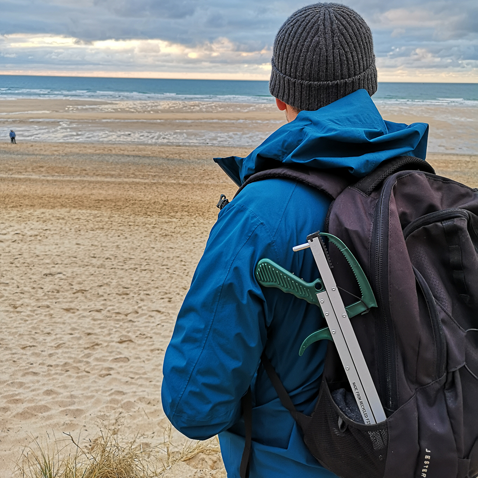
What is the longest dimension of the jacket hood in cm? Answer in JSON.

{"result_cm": 38.9}

